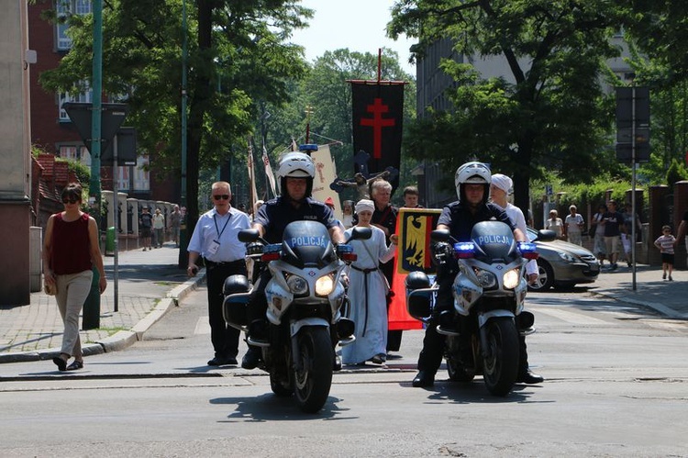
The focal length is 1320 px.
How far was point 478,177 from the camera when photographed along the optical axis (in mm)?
10008

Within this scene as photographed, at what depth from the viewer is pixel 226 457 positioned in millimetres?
6746

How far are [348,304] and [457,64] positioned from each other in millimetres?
33450

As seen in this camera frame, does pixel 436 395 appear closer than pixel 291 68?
Yes

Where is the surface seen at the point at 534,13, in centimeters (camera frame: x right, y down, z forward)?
(564, -639, 3928)

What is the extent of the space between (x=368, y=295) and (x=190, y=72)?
24.4 meters

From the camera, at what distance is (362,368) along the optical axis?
1199cm

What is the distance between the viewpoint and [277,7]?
37.0 meters

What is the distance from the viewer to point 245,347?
15.0m

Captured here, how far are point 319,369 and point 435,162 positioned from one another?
34.9 meters

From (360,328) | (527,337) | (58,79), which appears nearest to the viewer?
(360,328)

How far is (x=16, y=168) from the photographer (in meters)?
21.1

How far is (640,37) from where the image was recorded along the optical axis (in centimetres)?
2875

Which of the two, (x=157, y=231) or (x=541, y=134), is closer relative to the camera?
(x=541, y=134)

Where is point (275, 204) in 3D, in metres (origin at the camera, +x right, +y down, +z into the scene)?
(-0.50, -0.18, 9.64)

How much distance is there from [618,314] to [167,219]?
196ft

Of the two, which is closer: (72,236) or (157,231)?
(72,236)

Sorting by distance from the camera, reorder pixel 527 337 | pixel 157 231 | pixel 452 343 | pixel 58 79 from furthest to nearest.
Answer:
pixel 157 231 → pixel 58 79 → pixel 527 337 → pixel 452 343

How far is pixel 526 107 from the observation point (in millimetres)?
39531

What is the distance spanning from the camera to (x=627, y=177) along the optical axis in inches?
1828

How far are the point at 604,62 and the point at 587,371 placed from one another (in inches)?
1216

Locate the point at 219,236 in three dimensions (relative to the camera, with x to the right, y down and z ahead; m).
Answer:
(-1.19, 0.07, 12.73)

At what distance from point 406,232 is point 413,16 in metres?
30.2
